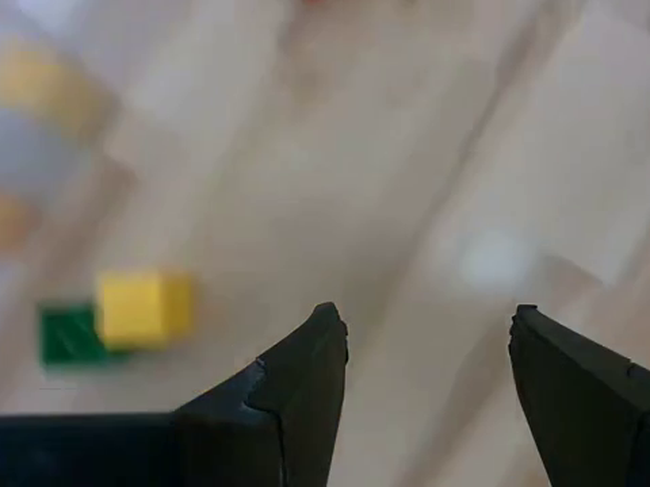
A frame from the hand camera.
Operator: What lateral direction in this image must the yellow block at (146, 299) travel to become aligned with the gripper?
Robot: right
Operator: Seen in this image, does the green block at (71, 345) lie left or right of the gripper?
Robot: left
